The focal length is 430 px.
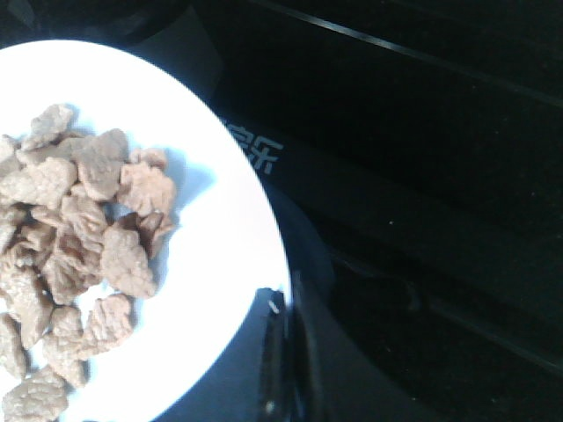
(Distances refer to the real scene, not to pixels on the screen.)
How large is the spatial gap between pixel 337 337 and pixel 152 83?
0.087m

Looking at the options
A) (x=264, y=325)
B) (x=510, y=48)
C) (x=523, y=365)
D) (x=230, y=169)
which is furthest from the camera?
(x=510, y=48)

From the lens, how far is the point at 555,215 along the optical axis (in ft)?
0.558

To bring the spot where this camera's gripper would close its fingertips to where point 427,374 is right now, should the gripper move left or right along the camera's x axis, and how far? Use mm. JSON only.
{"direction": "right", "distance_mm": 54}

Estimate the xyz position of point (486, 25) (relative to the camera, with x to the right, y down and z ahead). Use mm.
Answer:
(91, -76, 191)

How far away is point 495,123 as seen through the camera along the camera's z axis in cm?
18.2

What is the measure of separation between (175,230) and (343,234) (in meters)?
0.076

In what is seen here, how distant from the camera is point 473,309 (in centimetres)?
16.9

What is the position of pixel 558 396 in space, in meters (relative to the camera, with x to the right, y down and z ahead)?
(0.101, 0.071, 0.157)

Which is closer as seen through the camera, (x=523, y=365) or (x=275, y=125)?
(x=523, y=365)

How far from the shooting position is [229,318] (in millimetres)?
132

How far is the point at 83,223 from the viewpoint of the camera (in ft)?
0.457

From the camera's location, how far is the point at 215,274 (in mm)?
134

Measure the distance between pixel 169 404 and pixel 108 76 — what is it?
10.3 centimetres

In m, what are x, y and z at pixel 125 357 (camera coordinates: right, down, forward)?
(-0.051, 0.052, 0.145)

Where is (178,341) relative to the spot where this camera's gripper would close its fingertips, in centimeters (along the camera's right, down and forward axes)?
(-3.5, 1.3, 2.3)

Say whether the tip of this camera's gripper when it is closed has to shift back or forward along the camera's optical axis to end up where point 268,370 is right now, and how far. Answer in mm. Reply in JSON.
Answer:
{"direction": "back", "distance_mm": 41}

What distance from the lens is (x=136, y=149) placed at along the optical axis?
5.47 inches

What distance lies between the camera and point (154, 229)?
13.8 cm

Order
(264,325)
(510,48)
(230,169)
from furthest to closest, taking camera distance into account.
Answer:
(510,48)
(230,169)
(264,325)

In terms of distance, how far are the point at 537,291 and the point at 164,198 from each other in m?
0.142

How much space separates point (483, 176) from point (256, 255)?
0.356 feet

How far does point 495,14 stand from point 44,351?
0.729ft

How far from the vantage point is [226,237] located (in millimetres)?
130

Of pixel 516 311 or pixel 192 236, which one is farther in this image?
pixel 516 311

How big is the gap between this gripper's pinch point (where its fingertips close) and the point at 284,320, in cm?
2.2

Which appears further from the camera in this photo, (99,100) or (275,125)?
(275,125)
